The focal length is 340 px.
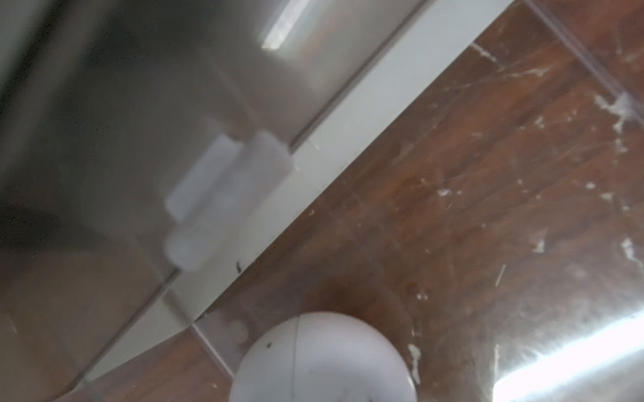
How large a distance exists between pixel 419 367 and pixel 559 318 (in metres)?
0.044

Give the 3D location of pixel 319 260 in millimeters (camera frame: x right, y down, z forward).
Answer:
(-1, 20, 116)

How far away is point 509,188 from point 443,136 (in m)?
0.024

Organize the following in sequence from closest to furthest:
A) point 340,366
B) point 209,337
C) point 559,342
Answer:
point 340,366 < point 559,342 < point 209,337

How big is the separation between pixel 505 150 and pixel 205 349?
12.3 centimetres

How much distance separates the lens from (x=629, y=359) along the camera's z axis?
95 mm

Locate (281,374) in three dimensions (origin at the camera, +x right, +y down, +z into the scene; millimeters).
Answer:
(-10, 40, 79)

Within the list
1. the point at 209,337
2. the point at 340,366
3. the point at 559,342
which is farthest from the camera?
the point at 209,337

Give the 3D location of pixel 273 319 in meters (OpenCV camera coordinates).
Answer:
(-0.018, 0.041, 0.120)

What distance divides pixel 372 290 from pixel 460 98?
6.3 centimetres

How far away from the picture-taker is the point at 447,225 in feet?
0.349

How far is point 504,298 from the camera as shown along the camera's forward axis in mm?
103

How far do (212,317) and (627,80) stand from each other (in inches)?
5.83

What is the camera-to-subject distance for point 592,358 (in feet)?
0.319

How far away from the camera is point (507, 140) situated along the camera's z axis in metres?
0.102

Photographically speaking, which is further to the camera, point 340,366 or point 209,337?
point 209,337

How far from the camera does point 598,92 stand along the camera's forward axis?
0.317 feet

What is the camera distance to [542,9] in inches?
3.92

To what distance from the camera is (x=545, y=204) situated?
0.328 ft

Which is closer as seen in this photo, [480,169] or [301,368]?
[301,368]

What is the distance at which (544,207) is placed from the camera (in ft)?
0.328

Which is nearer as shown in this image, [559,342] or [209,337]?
[559,342]

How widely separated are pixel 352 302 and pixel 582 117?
85 millimetres
